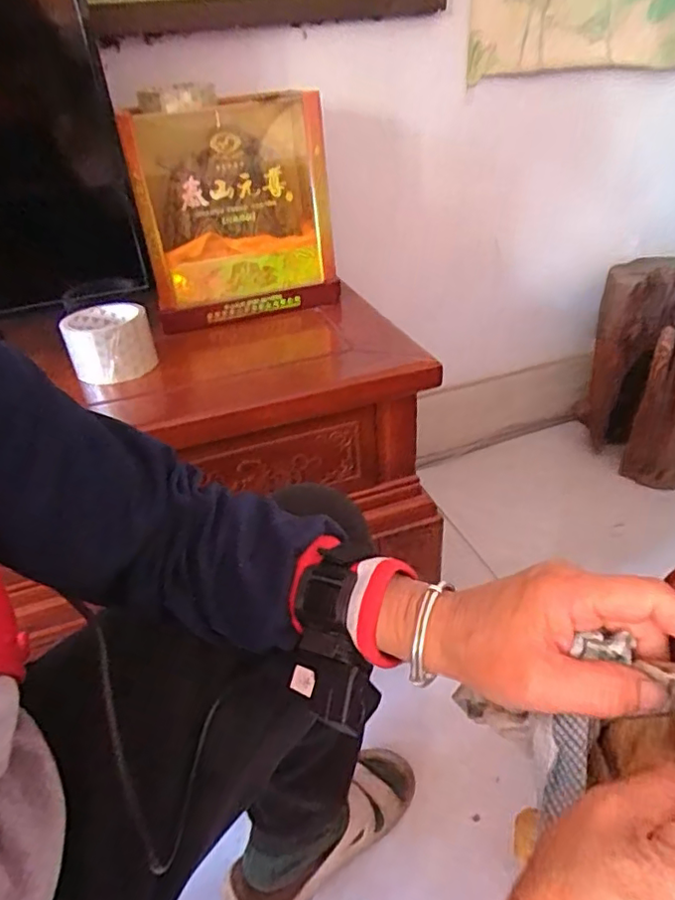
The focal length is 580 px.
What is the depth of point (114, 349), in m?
0.627
